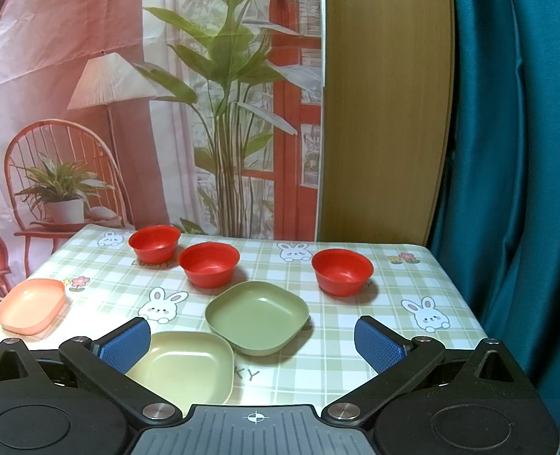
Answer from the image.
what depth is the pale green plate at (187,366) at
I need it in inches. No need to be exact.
16 in.
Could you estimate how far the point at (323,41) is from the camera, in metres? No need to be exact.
Maybe 0.62 m.
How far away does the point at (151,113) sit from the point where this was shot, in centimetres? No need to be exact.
I'd estimate 68 cm.
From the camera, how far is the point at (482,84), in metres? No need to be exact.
Looks like 0.55 m.
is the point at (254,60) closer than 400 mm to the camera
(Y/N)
N.
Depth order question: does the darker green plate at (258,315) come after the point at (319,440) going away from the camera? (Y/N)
Y.
